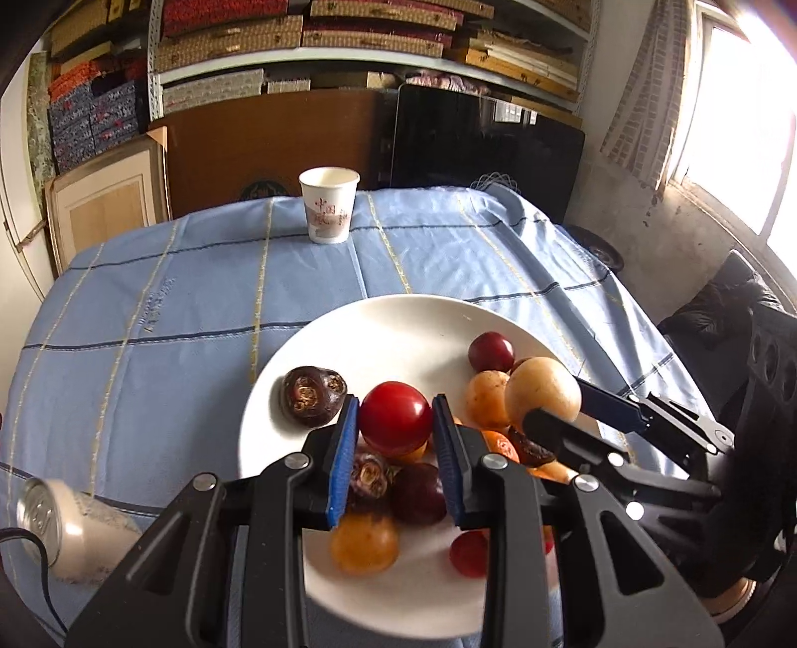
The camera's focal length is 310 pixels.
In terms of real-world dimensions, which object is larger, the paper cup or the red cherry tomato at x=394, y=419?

the paper cup

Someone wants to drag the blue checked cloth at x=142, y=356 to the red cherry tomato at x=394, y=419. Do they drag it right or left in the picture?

right

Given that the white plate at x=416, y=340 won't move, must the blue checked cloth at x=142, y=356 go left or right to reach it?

right

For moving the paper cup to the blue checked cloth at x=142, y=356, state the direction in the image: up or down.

down

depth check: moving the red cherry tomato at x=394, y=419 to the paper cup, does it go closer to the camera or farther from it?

farther

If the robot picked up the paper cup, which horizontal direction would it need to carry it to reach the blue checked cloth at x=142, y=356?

left

